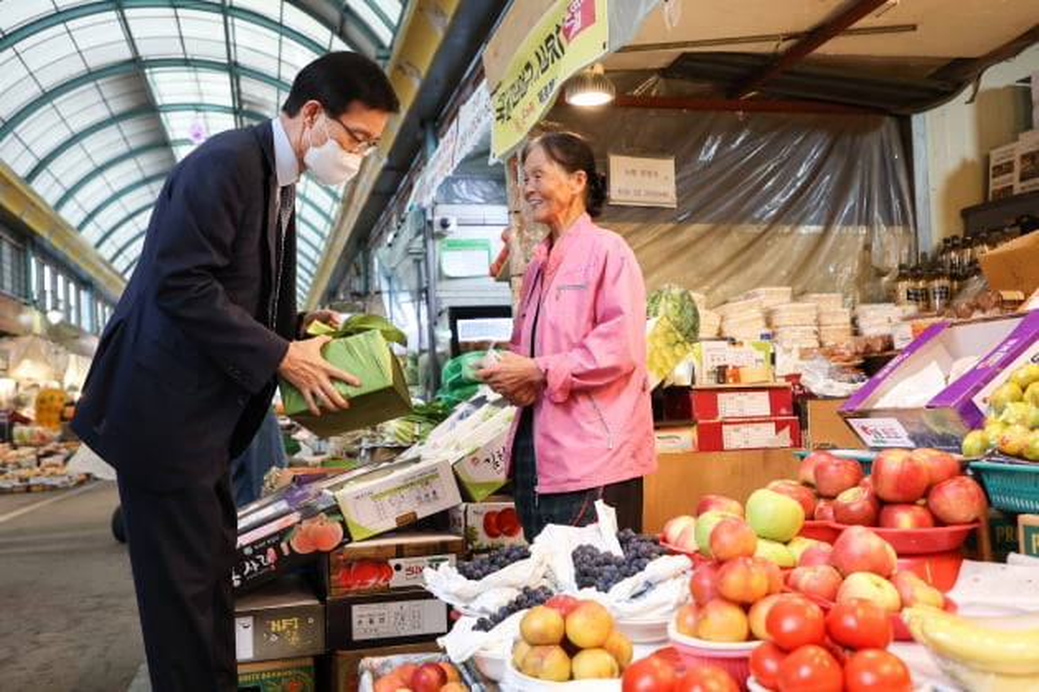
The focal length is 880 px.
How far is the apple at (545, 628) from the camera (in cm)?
138.6
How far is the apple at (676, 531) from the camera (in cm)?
184.6
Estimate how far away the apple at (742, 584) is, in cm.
124.6
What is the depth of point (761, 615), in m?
1.21
